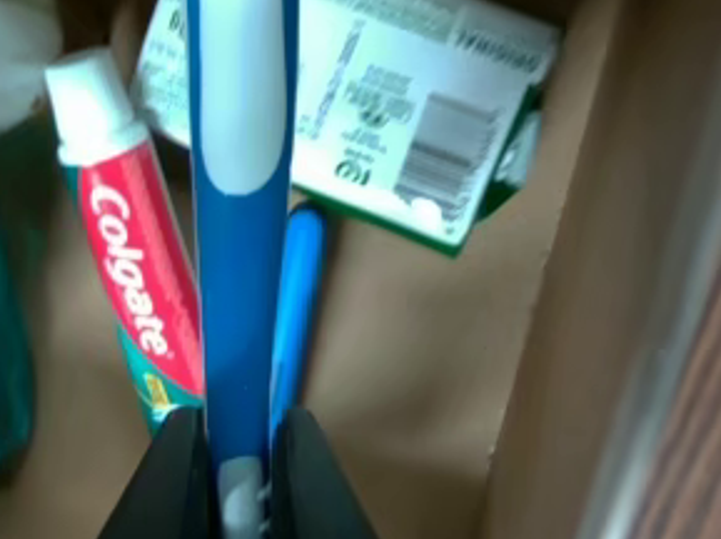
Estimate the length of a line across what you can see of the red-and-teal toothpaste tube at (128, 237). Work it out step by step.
True span ≈ 2.0 cm
Edge pixels: (94, 249), (175, 222)
Span in pixels = sqrt((175 - 94)^2 + (249 - 222)^2) = 85 px
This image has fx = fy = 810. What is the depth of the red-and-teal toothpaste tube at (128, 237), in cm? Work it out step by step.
Distance = focal length * true span / span in pixels = 810 * 2.0 / 85 = 19.1 cm
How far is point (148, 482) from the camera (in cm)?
7.3
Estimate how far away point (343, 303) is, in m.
0.217
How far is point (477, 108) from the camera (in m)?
0.175
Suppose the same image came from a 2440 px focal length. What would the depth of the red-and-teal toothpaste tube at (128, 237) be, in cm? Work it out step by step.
Distance = focal length * true span / span in pixels = 2440 * 2.0 / 85 = 57.4 cm
